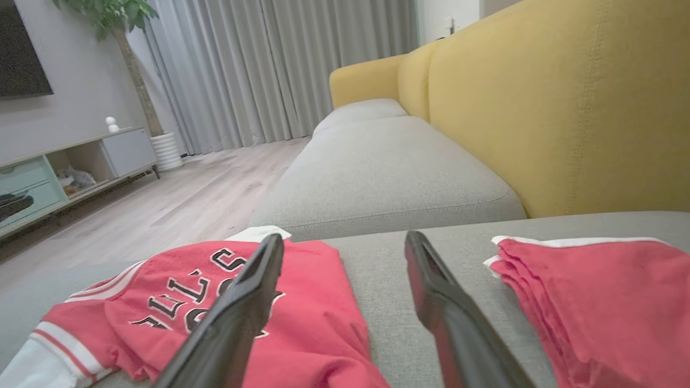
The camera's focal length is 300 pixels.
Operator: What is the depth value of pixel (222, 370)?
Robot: Roughly 6.1 centimeters.
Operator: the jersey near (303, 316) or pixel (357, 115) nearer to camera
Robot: The closer one is the jersey near (303, 316).
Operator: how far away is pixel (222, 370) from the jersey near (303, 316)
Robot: ~15.9 centimeters
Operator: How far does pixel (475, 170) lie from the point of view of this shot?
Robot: Looks like 66.0 centimeters.
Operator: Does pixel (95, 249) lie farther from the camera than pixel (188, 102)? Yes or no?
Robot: no
